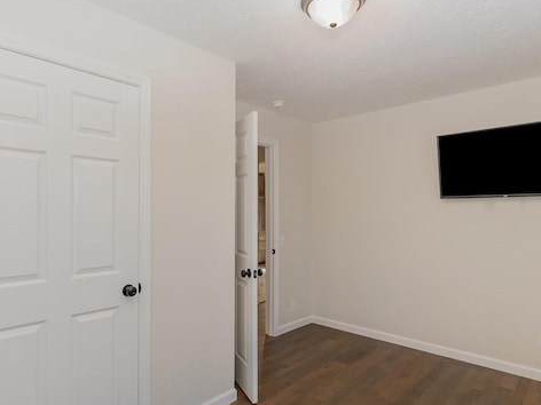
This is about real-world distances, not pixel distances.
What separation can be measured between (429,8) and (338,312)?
3.21 m

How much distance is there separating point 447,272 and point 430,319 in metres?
0.51

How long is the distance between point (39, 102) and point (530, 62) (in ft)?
10.4

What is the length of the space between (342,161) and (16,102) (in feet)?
10.6

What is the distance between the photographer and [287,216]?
4.05m

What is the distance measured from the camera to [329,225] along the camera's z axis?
4.24 meters

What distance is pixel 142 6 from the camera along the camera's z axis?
6.16 feet

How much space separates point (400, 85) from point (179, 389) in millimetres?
2898

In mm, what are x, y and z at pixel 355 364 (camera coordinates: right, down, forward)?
(774, 1476, 3175)

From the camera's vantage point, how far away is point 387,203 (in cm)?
380

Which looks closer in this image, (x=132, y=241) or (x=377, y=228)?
(x=132, y=241)

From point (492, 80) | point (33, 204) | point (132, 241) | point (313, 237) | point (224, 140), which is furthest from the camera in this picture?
point (313, 237)

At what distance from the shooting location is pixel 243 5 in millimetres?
1883

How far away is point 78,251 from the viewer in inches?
69.0

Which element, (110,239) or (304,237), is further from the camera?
(304,237)

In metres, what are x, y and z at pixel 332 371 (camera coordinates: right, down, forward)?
(0.54, 1.47, 3.03)

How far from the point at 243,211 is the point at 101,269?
114 centimetres

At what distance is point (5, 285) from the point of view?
1521mm

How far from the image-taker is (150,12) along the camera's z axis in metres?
1.93

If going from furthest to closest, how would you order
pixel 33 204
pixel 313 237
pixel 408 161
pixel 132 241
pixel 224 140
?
pixel 313 237 > pixel 408 161 > pixel 224 140 > pixel 132 241 > pixel 33 204

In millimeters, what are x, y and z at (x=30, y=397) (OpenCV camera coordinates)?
(-1124, 915, 1570)

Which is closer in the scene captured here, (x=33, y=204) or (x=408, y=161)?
(x=33, y=204)

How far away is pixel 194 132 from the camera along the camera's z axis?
2294 mm
